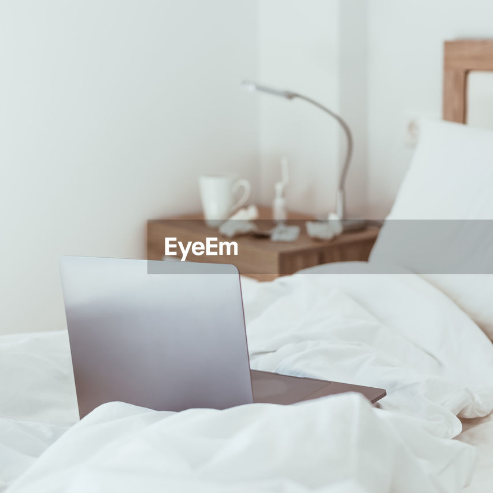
Question: What would the wooden bedside table measure tip to tip in feet? Roughly is fine.
Answer: about 2 ft

Question: Can you tell whether the white ceramic mug is broader than 0.3 ft?
Answer: yes

Question: Can you measure the lamp gooseneck arm located at column 348, row 153 to the white ceramic mug located at column 221, row 197 in feet? Roughly is fine.
Answer: about 1 ft

Question: For this photo, is the open laptop located at column 169, row 339 or the lamp gooseneck arm closer to the camera?
Answer: the open laptop

